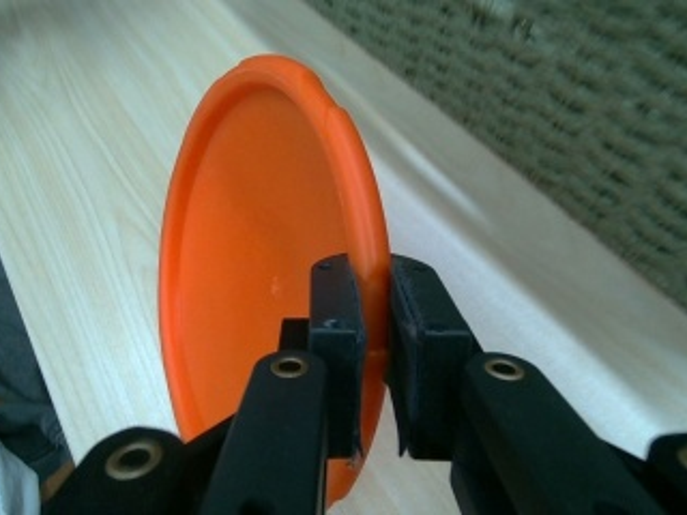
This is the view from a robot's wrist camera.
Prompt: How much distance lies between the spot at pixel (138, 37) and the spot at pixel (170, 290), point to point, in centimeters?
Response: about 22.2 centimeters

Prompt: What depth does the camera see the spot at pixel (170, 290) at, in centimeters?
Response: about 21.3 centimeters

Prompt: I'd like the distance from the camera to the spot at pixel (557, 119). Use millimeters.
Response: about 193 millimeters

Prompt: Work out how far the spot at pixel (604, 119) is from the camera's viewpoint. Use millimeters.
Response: about 175 millimeters

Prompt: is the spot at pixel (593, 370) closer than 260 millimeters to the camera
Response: yes

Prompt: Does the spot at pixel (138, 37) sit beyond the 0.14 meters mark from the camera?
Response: yes

